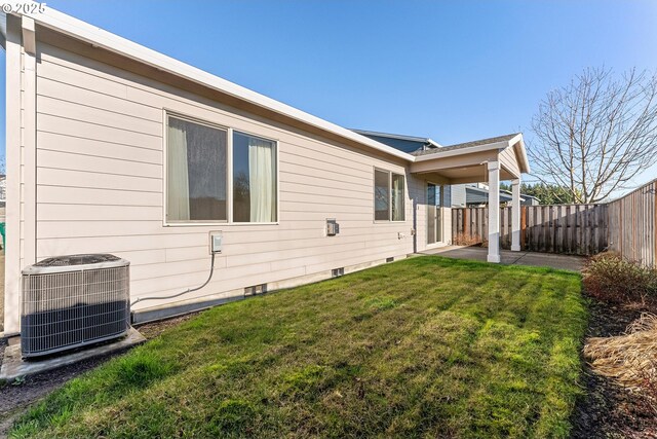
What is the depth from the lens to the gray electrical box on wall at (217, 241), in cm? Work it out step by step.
Opposite edges: (216, 231), (216, 253)
Real size across the line of sight ≈ 29.6 cm
Apparent size = 253 - 231 = 22 px
Focal length ≈ 280 px
Distance = focal length · real size / apparent size = 280 · 29.6 / 22 = 376.7 cm
